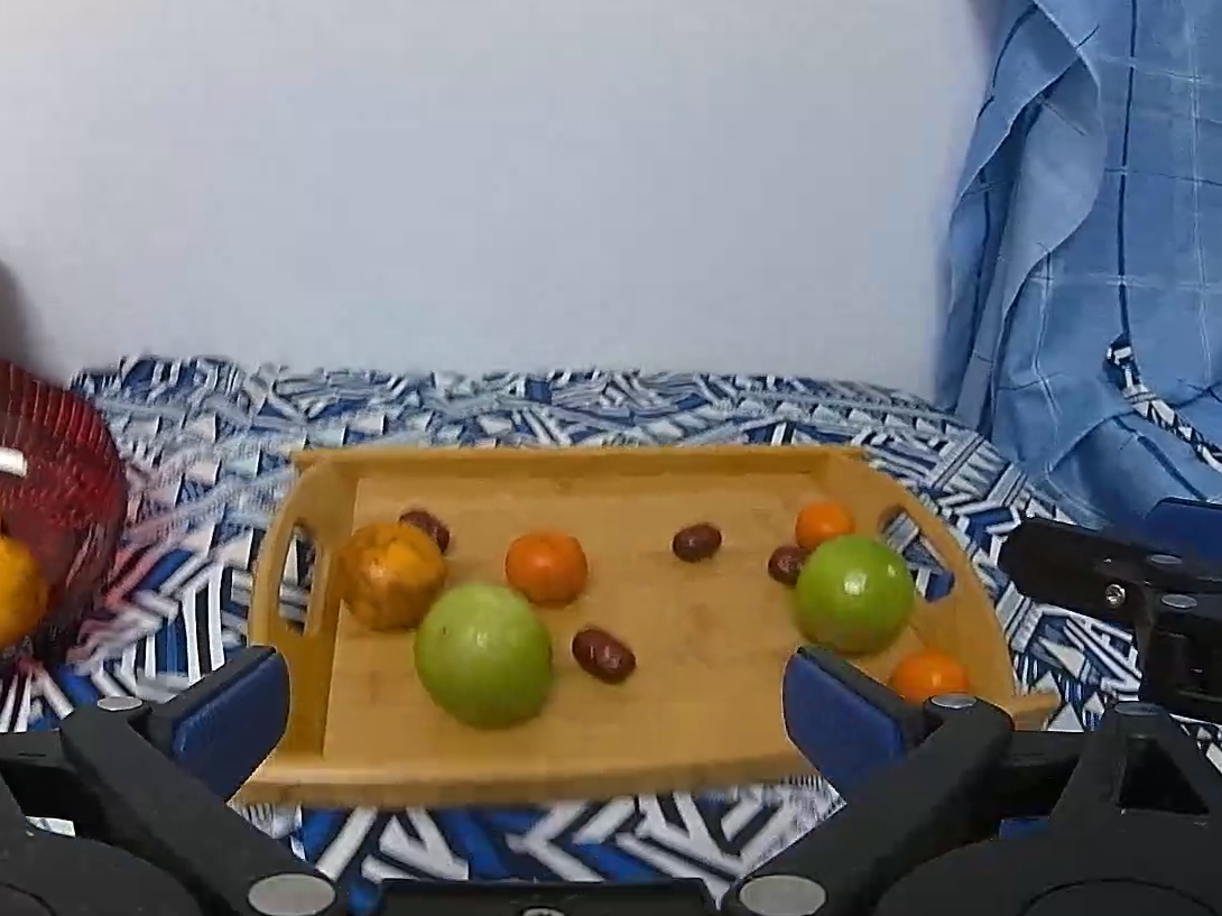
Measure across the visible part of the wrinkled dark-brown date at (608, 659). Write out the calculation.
Real span ≈ 3.1 cm
Endpoints: (575, 634), (630, 675)
Span in pixels = √((630 - 575)² + (675 - 634)²) = 69 px
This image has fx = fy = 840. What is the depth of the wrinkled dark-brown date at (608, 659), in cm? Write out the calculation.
Distance from the camera = focal length · real span / span in pixels = 840 · 3.1 / 69 = 37.7 cm
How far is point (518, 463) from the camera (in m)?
0.52
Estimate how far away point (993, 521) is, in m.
0.54
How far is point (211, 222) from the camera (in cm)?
67.7
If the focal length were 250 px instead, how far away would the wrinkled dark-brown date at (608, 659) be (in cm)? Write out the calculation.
Distance from the camera = focal length · real span / span in pixels = 250 · 3.1 / 69 = 11.2 cm
